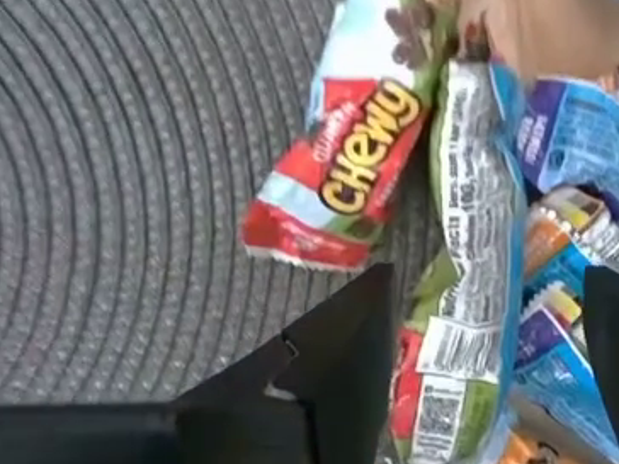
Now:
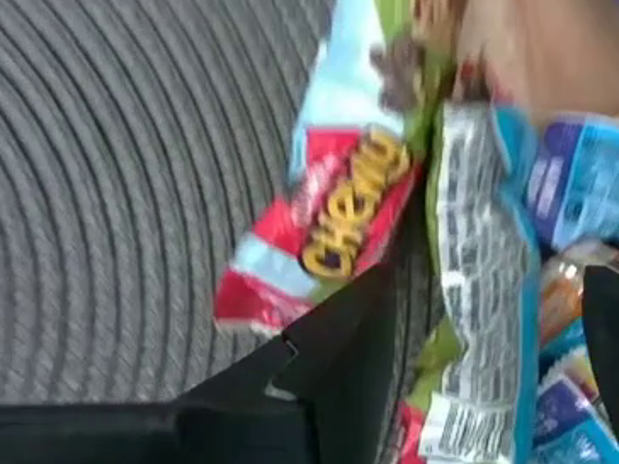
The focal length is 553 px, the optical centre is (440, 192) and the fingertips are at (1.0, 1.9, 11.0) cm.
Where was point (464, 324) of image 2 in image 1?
[461, 253]
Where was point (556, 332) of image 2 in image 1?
[537, 269]
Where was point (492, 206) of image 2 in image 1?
[487, 152]
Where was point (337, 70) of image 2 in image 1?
[354, 27]
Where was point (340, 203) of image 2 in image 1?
[356, 145]
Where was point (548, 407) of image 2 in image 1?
[528, 334]
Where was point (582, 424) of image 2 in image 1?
[557, 347]
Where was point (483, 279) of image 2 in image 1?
[478, 215]
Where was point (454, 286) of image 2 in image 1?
[454, 219]
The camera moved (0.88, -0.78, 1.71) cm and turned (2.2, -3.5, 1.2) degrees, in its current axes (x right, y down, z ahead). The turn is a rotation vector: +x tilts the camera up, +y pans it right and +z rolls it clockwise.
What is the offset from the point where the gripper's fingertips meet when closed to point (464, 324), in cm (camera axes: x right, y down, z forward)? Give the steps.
Match in image 1: (461, 253)
Lens distortion: small
With the camera's turn undone = (461, 253) rotated by (-2.2, 3.5, -1.2) degrees = (497, 274)
Parallax in y = 274 − 324 = -50 px
Pixels from centre = 274 − 192 = 82 px
Depth = (focal length × move down − pixels from centre × move ahead) / parallax = (553 × (-0.78) − 82 × 1.71) / (-50) = (-431.34 − 140.22) / (-50) = -571.56 / (-50) = 11.4 cm
Right of the camera = (x − centre x) × depth / focal length = (464 − 440) × 11.4 / 553 = 0.5 cm
Down from the camera = (y − centre y) × depth / focal length = (324 − 192) × 11.4 / 553 = 2.7 cm
From the fingertips = (right, down, depth) − fingertips = (0.5, 2.7, 11.4) − (1.0, 1.9, 11.0) = (-0.5, 0.8, 0.4) cm
Would the fingertips close on that exact spot? yes
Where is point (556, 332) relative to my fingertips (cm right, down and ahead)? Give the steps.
Match in image 1: (537, 269)
Lens distortion: small
With the camera's turn undone = (537, 269) rotated by (-2.2, 3.5, -1.2) degrees = (575, 289)
Parallax in y = 289 − 332 = -43 px
Pixels from centre = 289 − 192 = 97 px
Depth = (focal length × move down − pixels from centre × move ahead) / parallax = (553 × (-0.78) − 97 × 1.71) / (-43) = (-431.34 − 165.87) / (-43) = -597.21 / (-43) = 13.9 cm
Right of the camera = (x − centre x) × depth / focal length = (556 − 440) × 13.9 / 553 = 2.9 cm
Down from the camera = (y − centre y) × depth / focal length = (332 − 192) × 13.9 / 553 = 3.5 cm
From the fingertips = (right, down, depth) − fingertips = (2.9, 3.5, 13.9) − (1.0, 1.9, 11.0) = (1.9, 1.6, 2.9) cm
Would the fingertips close on that exact spot? no
